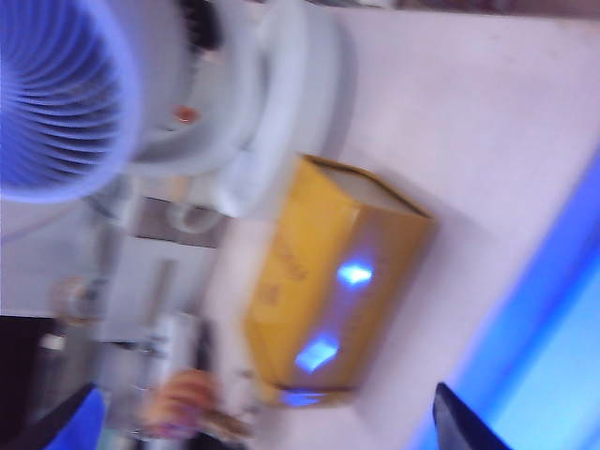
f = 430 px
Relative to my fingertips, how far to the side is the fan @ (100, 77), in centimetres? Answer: Left: 12.8 centimetres
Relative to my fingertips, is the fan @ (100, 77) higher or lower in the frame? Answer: Higher
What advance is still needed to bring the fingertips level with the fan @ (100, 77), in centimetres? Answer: 22.0 centimetres
